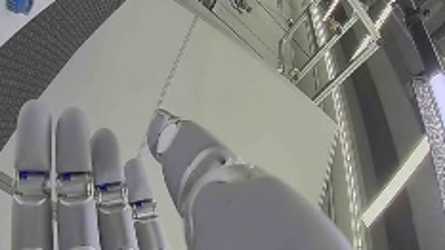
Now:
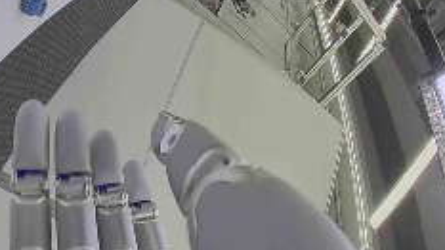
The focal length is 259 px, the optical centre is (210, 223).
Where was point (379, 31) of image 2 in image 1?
[373, 29]
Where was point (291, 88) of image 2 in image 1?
[285, 86]
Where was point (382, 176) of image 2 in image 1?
[375, 174]
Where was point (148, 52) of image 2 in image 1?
[140, 48]
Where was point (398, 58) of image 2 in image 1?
[392, 57]
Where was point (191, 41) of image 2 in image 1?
[185, 37]
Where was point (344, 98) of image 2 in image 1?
[338, 96]
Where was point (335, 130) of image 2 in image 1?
[329, 128]
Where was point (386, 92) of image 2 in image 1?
[380, 91]
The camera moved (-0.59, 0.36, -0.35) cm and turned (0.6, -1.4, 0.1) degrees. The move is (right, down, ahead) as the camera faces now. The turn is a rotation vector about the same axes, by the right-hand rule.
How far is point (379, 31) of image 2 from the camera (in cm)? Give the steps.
Match in image 1: (373, 29)
Lens distortion: too large to triangulate
Depth ≈ 110.1 cm
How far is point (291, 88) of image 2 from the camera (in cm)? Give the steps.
Match in image 1: (285, 86)
Lens distortion: too large to triangulate
Depth ≈ 123.1 cm
